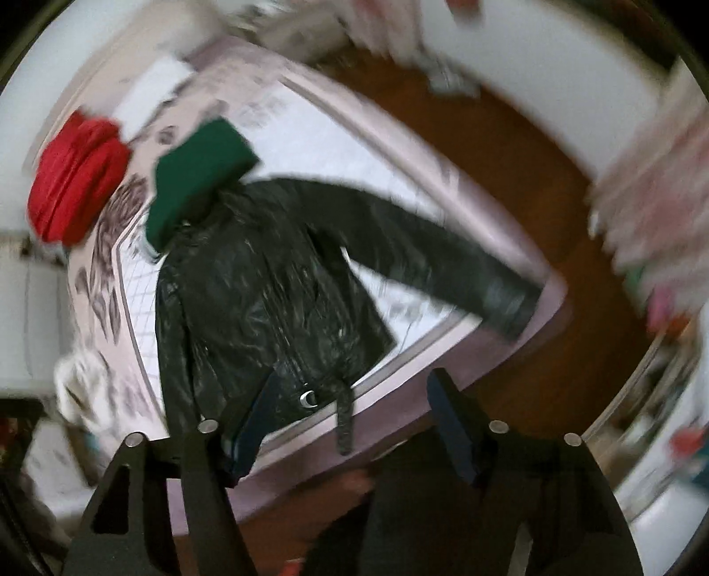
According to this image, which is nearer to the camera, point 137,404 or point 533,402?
point 137,404

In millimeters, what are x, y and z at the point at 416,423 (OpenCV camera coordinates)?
(103, 188, 394)

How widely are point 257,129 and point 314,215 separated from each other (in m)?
0.309

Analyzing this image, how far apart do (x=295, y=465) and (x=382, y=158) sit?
0.562 m

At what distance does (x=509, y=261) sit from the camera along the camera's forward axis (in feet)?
1.243

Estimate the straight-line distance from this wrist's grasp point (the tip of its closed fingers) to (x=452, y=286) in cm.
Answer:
31.1

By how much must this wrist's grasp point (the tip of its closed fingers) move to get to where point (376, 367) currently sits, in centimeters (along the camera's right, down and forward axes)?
(3.8, 6.2, 28.0)

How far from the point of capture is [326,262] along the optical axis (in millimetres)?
449

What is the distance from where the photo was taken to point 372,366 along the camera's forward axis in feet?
1.350

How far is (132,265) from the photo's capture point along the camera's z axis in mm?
575

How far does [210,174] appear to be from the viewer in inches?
19.56

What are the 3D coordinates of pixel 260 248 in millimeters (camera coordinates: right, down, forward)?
(-163, -98, 475)

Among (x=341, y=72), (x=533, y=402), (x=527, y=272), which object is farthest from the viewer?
(x=341, y=72)

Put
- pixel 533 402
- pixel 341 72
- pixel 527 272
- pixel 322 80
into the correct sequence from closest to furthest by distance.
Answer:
pixel 527 272 < pixel 322 80 < pixel 533 402 < pixel 341 72

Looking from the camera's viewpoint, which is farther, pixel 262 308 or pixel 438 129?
pixel 438 129

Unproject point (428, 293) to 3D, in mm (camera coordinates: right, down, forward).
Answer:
(118, -14, 406)

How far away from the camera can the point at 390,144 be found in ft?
1.457

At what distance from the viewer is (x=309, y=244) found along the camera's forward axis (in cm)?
45.8

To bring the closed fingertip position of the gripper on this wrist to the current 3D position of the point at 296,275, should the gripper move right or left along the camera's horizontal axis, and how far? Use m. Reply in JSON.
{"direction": "left", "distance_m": 0.092}

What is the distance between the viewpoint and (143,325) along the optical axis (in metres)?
0.525

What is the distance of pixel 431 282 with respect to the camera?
404 mm

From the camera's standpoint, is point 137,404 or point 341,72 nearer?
point 137,404

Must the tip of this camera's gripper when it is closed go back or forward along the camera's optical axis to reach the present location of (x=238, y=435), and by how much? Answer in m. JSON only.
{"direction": "back", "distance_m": 0.055}

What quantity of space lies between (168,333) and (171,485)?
379mm

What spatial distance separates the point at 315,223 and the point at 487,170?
0.735m

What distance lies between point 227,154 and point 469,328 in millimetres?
582

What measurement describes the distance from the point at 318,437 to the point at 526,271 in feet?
1.419
